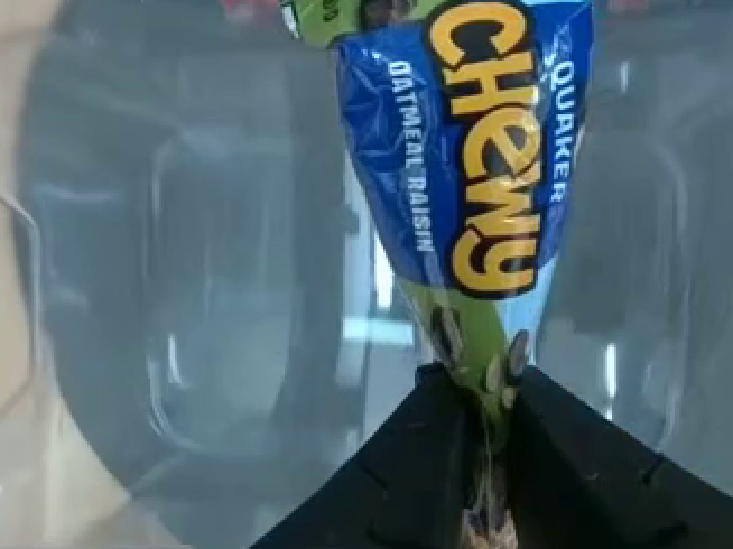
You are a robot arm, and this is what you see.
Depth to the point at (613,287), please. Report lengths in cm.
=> ~29.4 cm
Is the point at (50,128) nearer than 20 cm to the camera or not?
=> no
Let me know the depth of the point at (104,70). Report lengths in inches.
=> ~12.9 in
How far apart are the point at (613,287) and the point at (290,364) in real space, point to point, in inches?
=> ~5.5 in
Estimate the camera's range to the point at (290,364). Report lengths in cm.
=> ~32.1 cm
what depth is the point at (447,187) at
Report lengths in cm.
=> ~8.3 cm
